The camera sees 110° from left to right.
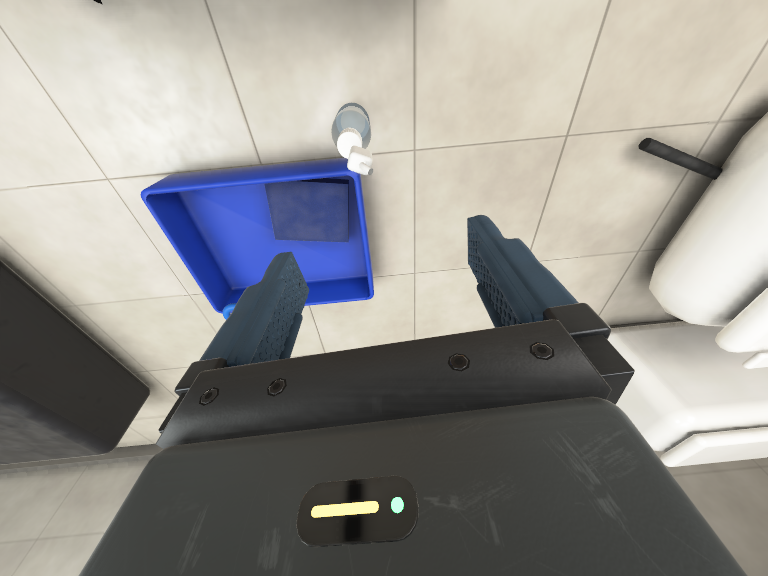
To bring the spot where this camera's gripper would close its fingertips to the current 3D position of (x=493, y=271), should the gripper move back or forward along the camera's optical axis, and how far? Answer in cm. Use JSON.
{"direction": "back", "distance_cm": 5.0}

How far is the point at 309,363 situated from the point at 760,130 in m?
0.87

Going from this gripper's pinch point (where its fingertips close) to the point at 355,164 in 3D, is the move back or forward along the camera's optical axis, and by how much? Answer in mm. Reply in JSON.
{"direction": "forward", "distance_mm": 142}

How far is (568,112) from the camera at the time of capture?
50.5 centimetres

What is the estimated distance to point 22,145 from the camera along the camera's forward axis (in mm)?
482

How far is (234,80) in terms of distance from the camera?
445 mm

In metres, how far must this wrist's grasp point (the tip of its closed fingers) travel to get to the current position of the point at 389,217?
0.48

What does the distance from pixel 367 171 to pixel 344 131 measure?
3.83 inches

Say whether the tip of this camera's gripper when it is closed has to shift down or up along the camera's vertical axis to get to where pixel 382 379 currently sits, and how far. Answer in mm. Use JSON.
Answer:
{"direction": "down", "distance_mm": 38}

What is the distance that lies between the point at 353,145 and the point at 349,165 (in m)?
0.04

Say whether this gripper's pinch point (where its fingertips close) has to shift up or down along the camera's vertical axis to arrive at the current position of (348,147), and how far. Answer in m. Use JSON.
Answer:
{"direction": "up", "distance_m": 0.162}

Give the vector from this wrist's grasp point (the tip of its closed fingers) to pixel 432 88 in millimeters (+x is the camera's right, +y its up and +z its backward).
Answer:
(85, 328, -316)

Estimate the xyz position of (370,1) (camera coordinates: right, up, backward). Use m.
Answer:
(-0.020, 0.421, -0.398)

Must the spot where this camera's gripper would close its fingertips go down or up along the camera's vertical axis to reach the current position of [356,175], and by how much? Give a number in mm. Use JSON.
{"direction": "up", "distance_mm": 176}

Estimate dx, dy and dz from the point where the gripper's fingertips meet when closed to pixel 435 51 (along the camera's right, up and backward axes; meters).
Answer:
(0.085, 0.365, -0.285)

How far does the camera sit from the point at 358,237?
0.64 meters

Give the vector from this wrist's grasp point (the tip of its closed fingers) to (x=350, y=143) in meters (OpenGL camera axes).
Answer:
(-0.041, 0.166, -0.192)

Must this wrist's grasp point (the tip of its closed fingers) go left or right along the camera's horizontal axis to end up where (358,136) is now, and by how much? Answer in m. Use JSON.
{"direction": "left", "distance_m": 0.031}

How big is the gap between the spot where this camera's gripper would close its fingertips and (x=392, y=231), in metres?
0.50

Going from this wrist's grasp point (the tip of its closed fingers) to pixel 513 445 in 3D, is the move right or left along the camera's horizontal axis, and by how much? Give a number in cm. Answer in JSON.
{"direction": "right", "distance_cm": 2.3}
